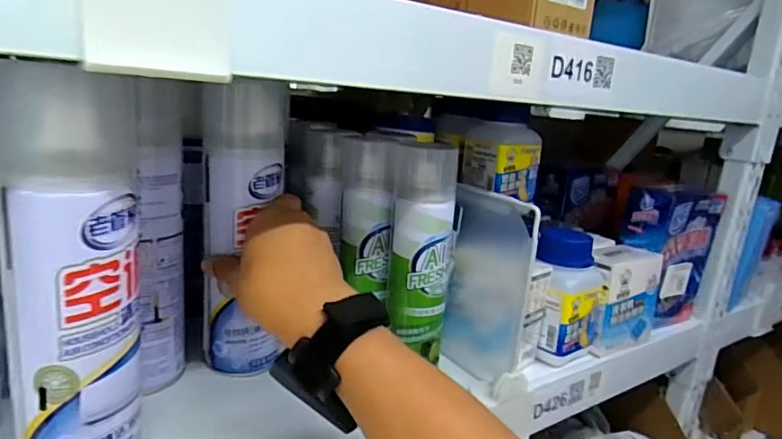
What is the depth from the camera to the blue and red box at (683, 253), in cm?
61.2
